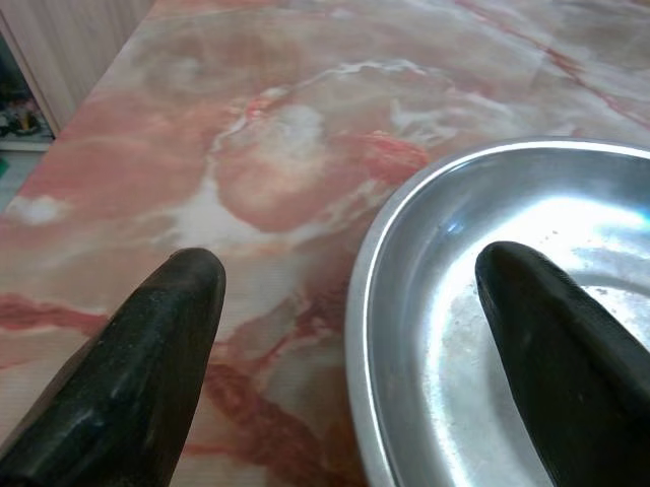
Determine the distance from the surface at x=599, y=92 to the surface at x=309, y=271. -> I'd say 9.5 in.
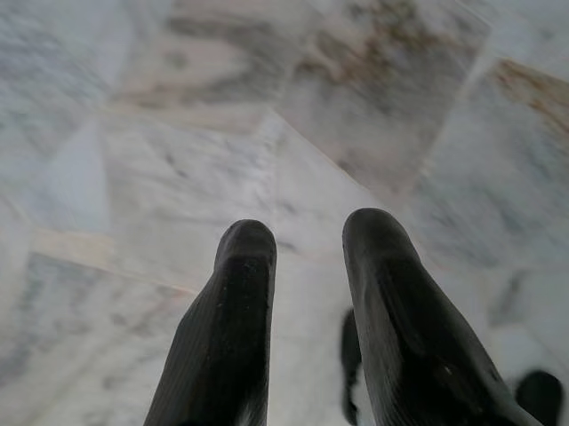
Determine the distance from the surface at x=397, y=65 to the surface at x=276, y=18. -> I'd say 10.9 in.
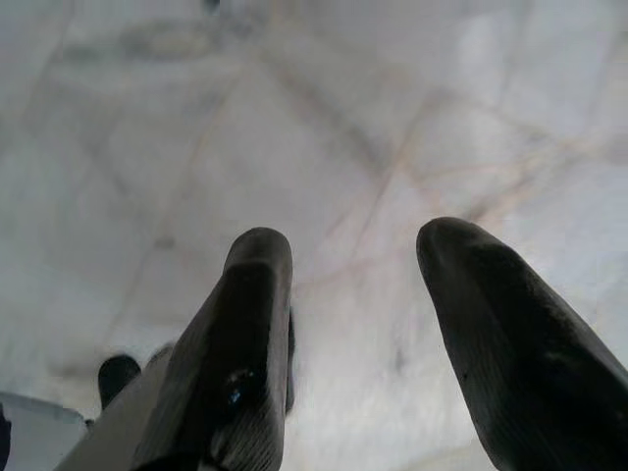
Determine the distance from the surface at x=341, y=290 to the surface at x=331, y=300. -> I'd say 0.9 in.
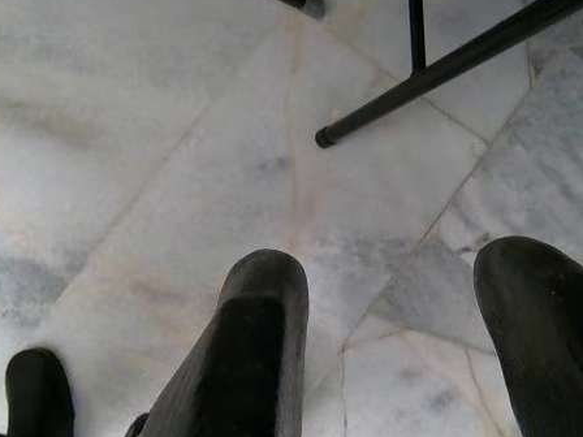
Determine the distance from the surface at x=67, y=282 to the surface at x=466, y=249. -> I'd say 19.5 in.
